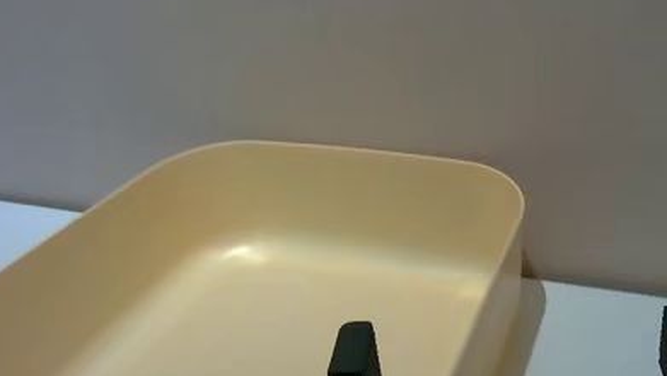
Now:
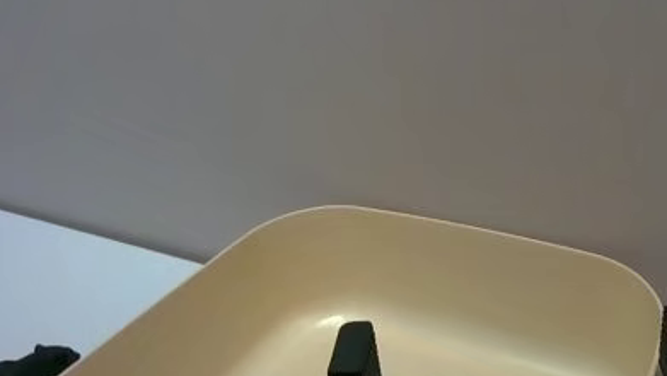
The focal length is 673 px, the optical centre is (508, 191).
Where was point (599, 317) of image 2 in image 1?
[476, 219]
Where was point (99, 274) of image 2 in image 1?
[3, 234]
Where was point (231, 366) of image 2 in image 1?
[141, 294]
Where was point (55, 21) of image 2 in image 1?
out of view
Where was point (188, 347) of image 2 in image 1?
[97, 274]
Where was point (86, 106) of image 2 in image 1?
out of view
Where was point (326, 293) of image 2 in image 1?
[230, 226]
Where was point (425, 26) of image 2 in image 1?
out of view
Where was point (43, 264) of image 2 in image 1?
out of view
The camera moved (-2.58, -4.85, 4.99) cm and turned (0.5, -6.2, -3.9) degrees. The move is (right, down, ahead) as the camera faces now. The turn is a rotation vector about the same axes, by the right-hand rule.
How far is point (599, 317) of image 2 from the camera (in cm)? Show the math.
In image 1: (476, 219)
Lens distortion: small
Without the rotation = (476, 219) rotated by (-0.5, 6.2, 3.9) degrees = (547, 225)
Shift in y = 225 − 317 = -92 px
Pixels from centre = 225 − 191 = 34 px
Depth = (focal length × move down − pixels from centre × move ahead) ÷ shift = (673 × (-4.85) − 34 × 4.99) ÷ (-92) = (-3264.05 − 169.66) ÷ (-92) = -3433.71 ÷ (-92) = 37.3 cm
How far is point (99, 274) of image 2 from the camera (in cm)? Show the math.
In image 1: (3, 234)
Lens distortion: too large to triangulate
Depth by eye ≈ 49.6 cm
